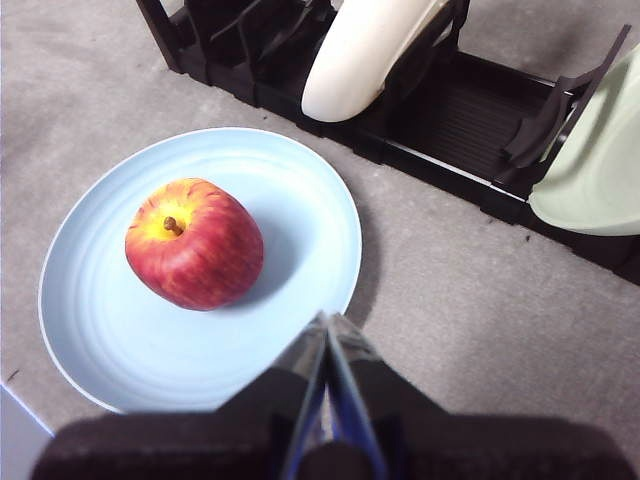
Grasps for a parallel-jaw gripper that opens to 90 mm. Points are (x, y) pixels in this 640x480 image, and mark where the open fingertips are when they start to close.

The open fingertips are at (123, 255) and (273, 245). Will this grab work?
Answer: Yes

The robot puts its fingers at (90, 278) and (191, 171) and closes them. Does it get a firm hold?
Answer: No

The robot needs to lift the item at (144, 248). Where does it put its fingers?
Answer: [[128, 296], [261, 204]]

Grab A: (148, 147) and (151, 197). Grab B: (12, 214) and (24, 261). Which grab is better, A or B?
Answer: A

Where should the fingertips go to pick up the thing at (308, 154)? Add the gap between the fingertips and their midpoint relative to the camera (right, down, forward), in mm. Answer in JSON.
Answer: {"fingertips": [[88, 182], [145, 209]], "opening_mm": 55, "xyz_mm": [-152, -31, 324]}

